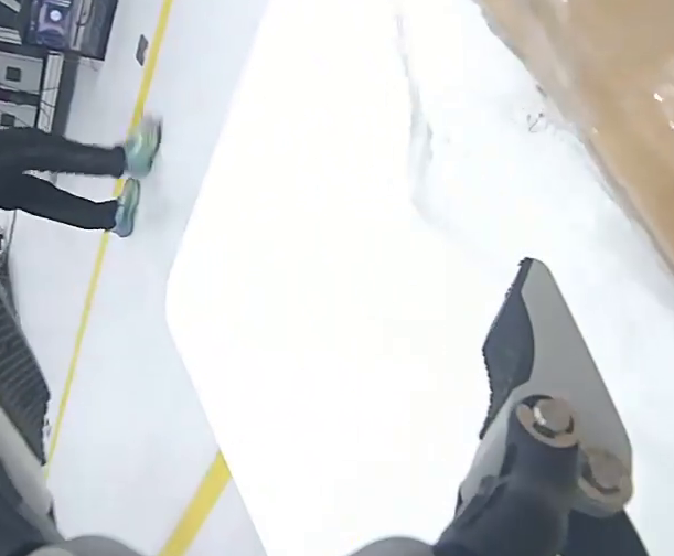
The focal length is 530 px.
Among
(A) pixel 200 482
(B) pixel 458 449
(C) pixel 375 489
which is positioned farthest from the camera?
(A) pixel 200 482

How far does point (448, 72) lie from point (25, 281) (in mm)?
4692

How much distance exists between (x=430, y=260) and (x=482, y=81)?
0.355 feet

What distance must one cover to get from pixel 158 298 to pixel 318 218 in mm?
1846

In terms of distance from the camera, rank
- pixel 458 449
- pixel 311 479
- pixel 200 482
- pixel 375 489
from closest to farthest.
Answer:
pixel 458 449
pixel 375 489
pixel 311 479
pixel 200 482

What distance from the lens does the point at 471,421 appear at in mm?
321

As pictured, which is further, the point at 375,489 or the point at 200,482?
the point at 200,482

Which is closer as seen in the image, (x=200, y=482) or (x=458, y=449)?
(x=458, y=449)

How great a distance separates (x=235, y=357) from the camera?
519 mm

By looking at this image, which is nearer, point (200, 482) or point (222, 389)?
point (222, 389)

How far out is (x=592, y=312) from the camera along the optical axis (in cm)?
26.8

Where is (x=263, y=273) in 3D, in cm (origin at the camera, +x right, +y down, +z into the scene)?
(-6.7, -0.4, 47.7)

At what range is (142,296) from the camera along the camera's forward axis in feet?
7.282

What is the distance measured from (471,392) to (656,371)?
97 mm

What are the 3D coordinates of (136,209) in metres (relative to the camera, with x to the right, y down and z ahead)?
(-0.906, -0.310, 2.285)

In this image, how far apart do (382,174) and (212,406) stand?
0.330 m

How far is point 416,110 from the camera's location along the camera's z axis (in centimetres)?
33.9

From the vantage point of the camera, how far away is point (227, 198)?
0.519m

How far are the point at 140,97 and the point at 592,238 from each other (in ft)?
7.719

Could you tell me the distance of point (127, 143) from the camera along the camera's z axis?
2215 millimetres

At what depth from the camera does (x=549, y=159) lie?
279 mm

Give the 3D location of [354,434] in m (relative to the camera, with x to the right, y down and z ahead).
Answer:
(0.012, 0.112, 0.395)

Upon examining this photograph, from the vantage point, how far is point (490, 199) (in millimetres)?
305
